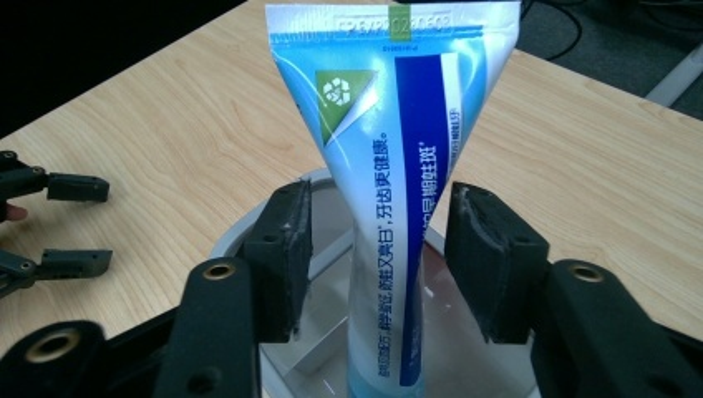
Guess how far the spot at column 70, row 130 is from the lens.
A: 36.0 centimetres
B: 63.1 centimetres

A

Guess how far the spot at column 126, row 221 is from the lens.
A: 13.9 centimetres
B: 6.6 centimetres
C: 29.3 centimetres
D: 3.2 centimetres

C

Guess how far the spot at column 609, row 223 is from the lens.
A: 12.3 centimetres
B: 24.6 centimetres
C: 49.3 centimetres
D: 6.1 centimetres

B

Guess how far the spot at column 599, row 284 is from the lens.
A: 11.7 centimetres
B: 21.0 centimetres
C: 37.8 centimetres
D: 6.5 centimetres

D

Guess how far the spot at column 552, row 254 is from the lens.
A: 2.6 centimetres
B: 11.4 centimetres
C: 5.4 centimetres
D: 23.8 centimetres

D

Guess how far the spot at column 501, row 85 is from the lens.
A: 23.2 centimetres
B: 47.1 centimetres
C: 33.1 centimetres

C

